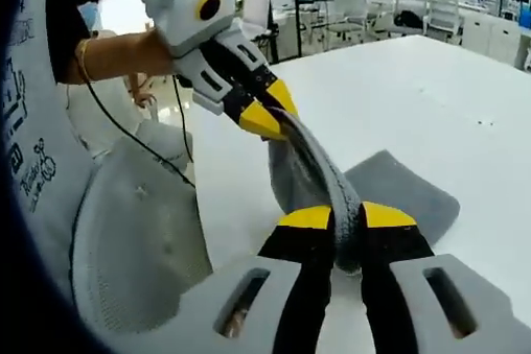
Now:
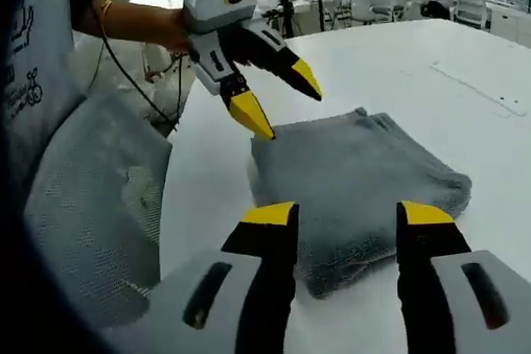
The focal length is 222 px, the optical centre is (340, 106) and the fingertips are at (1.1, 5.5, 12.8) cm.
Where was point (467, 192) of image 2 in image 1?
[456, 212]
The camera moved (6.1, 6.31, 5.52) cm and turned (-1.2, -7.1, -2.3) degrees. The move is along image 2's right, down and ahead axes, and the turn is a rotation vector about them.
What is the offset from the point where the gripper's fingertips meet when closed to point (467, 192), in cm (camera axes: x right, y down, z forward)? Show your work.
Same point in image 1: (456, 212)
Lens distortion: too large to triangulate
Depth ≈ 17.3 cm
Right of the camera ≈ 12.0 cm
Down from the camera ≈ 8.2 cm
From the fingertips = (right, down, depth) - fingertips = (12.0, 8.2, 17.3) - (1.1, 5.5, 12.8) = (10.9, 2.7, 4.5) cm
Between the fingers? no
